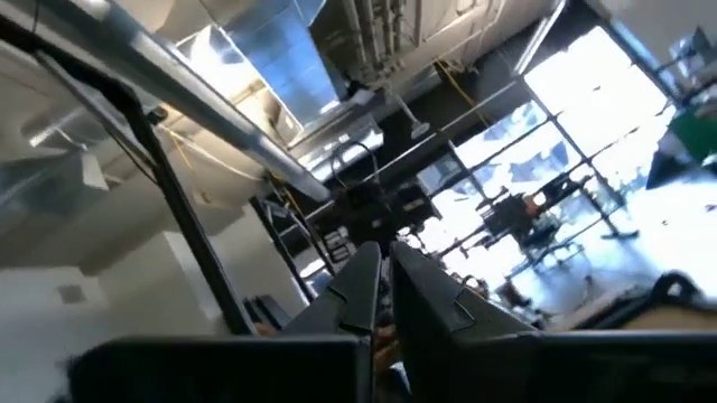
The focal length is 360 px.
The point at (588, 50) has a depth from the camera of 17 feet.
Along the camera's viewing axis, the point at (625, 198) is 16 feet out.
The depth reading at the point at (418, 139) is 18 feet.
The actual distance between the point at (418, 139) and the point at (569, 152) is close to 7 feet.
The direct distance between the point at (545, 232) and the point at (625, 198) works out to 4 feet.
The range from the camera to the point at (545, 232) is 17 feet.
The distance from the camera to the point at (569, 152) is 17 feet.
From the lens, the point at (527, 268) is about 17 feet away.
